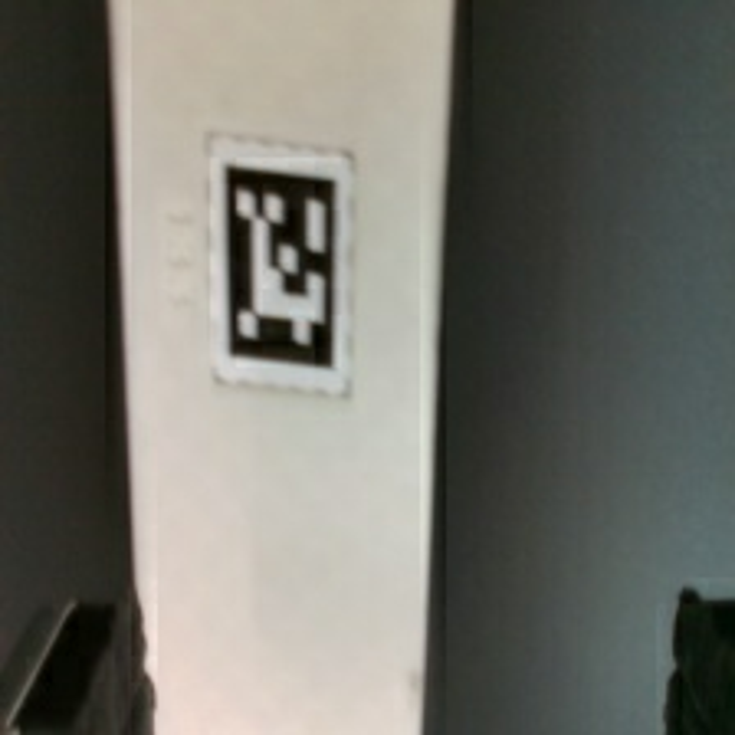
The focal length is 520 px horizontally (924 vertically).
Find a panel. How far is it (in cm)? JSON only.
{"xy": [280, 362], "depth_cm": 9.4}
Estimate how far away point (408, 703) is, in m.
0.103
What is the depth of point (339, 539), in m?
0.099
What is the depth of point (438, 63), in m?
0.088
